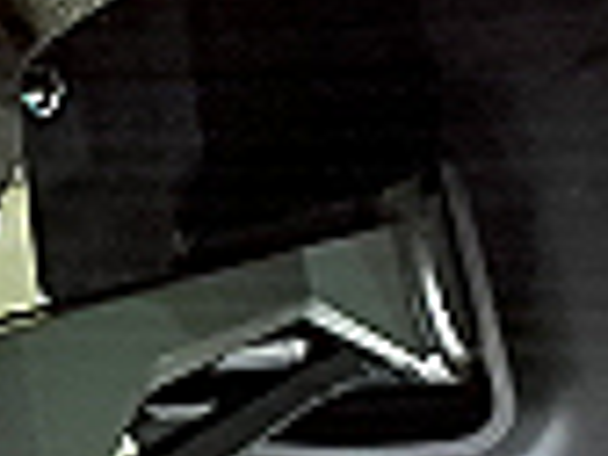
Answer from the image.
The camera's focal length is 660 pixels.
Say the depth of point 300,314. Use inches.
11.3 inches
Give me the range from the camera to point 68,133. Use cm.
60.9 centimeters
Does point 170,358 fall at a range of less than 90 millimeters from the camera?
no
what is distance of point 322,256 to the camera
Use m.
0.305 meters
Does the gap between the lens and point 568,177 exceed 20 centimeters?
yes
